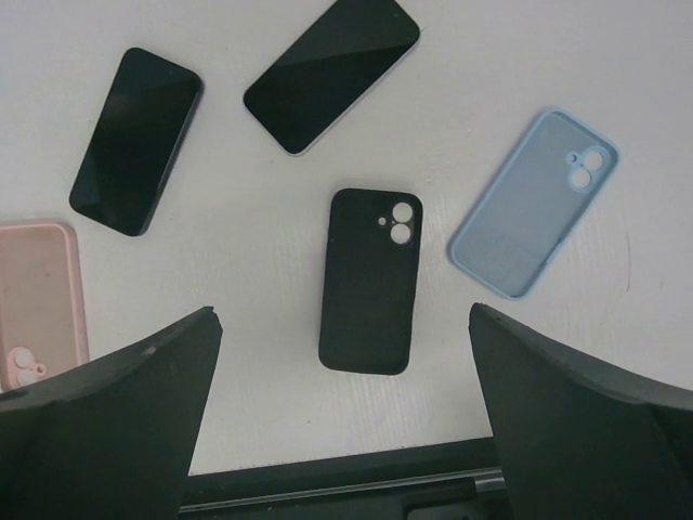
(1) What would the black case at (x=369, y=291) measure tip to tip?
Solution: 149 mm
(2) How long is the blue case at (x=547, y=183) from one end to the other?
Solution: 147 mm
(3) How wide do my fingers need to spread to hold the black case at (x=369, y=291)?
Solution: 74 mm
